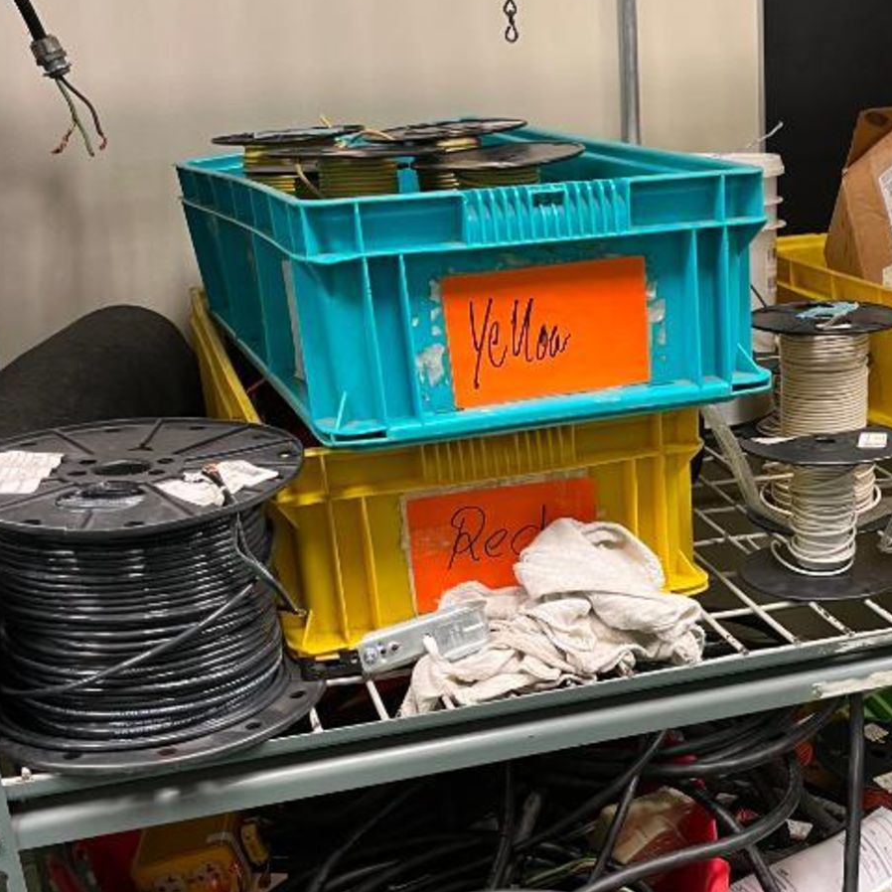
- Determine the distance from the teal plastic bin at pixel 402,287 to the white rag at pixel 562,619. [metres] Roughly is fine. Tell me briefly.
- Roughly 0.3 m.
